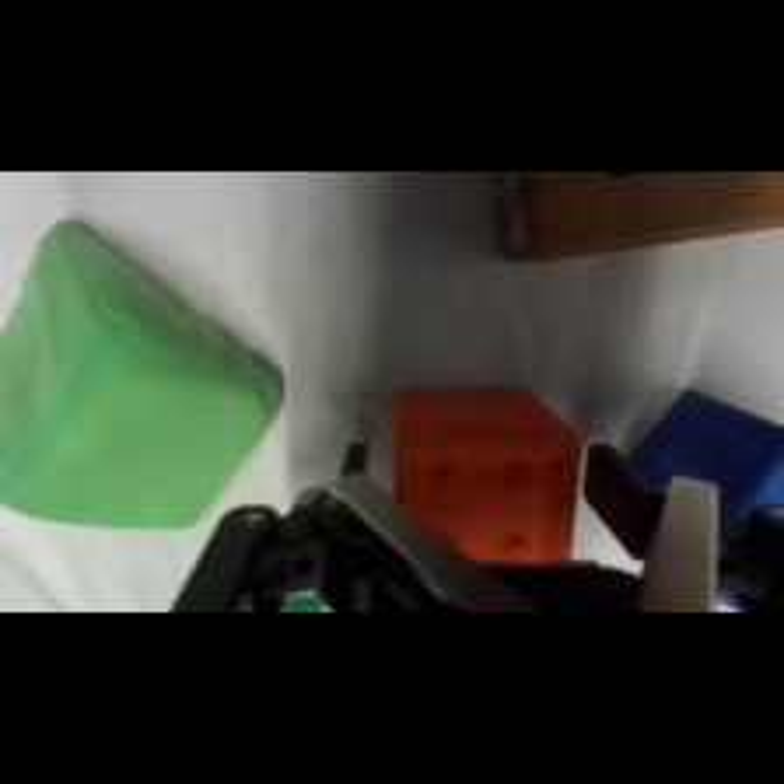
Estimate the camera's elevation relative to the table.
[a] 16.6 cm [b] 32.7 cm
a

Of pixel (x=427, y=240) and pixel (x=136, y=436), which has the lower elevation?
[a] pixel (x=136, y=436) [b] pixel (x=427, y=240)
b

